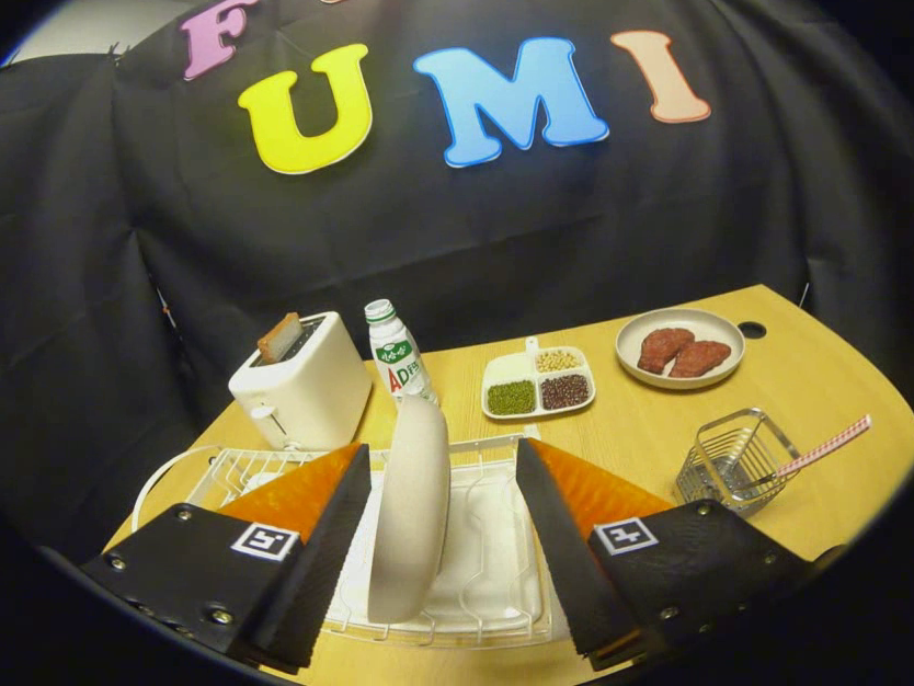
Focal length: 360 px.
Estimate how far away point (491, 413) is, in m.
0.406
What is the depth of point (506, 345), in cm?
56.7
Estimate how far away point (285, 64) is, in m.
0.544
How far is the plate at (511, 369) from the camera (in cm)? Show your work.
True size ≈ 14.5 cm
Opposite edges: (482, 382), (591, 370)
Size in pixels = √((591 − 482)² + (382 − 370)²) = 110 px
Depth = focal length × true size ÷ size in pixels = 360 × 14.5 ÷ 110 = 47.5 cm
